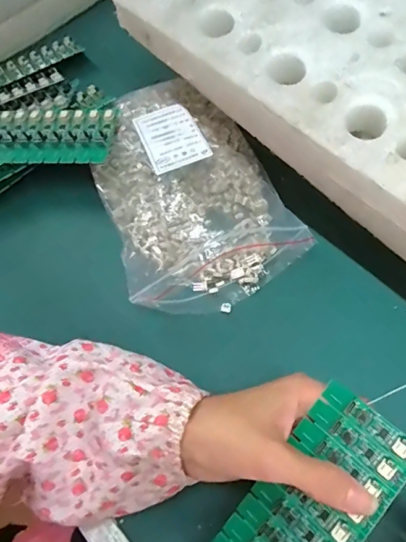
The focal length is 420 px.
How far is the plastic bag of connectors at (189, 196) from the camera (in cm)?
37.4
